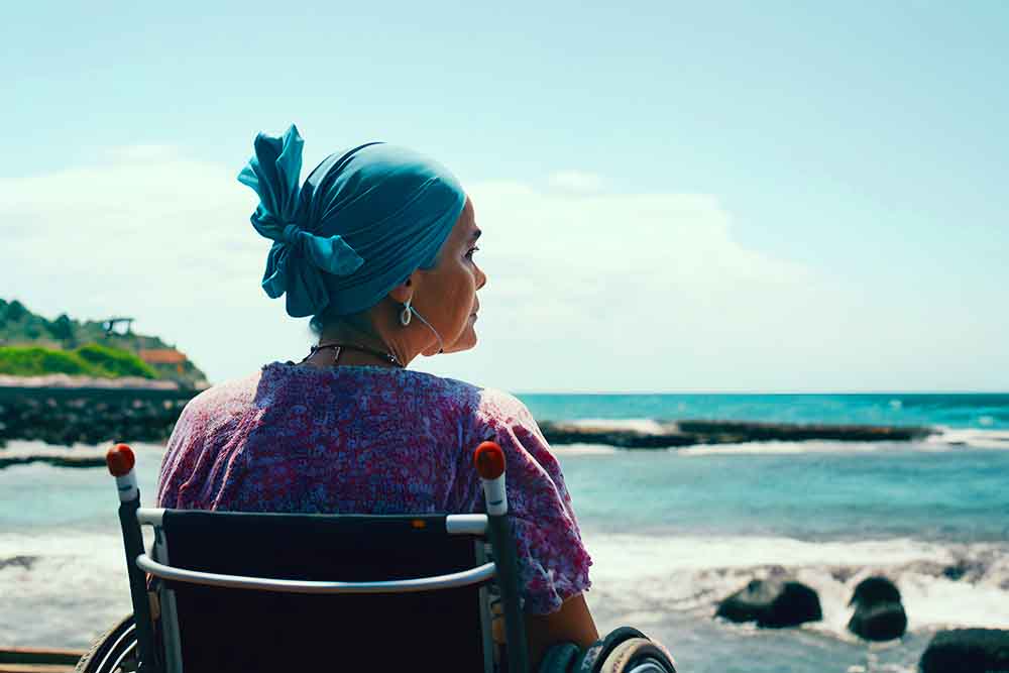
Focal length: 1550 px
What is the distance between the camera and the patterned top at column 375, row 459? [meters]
1.635 meters or so.
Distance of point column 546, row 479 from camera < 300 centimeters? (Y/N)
Y
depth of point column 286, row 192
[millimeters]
1810 millimeters or so.
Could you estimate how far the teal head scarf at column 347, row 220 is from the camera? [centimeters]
The teal head scarf at column 347, row 220 sits about 175.9 centimeters away.
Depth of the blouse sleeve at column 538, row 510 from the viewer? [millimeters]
Close to 1648 millimeters.
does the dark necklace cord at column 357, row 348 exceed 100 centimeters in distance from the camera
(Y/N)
Y
